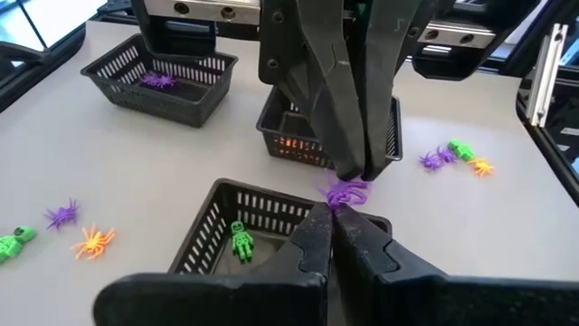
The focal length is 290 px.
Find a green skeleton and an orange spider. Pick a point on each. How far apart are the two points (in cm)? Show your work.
Green skeleton: pixel (242, 240), depth ≈ 26.6 cm
Orange spider: pixel (483, 168), depth ≈ 36.8 cm
Offset across the image ≈ 29.5 cm
Depth offset = 36.8 - 26.6 = 10.2 cm
Distance = √(offset across the image² + depth offset²) = √(29.5² + 10.2²) = 31.2 cm
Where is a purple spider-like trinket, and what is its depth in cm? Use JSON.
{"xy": [65, 215], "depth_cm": 27.2}
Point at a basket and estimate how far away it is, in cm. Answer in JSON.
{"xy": [184, 103], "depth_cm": 33.3}
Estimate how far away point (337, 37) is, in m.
0.112
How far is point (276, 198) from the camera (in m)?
0.254
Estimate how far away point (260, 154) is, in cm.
35.2
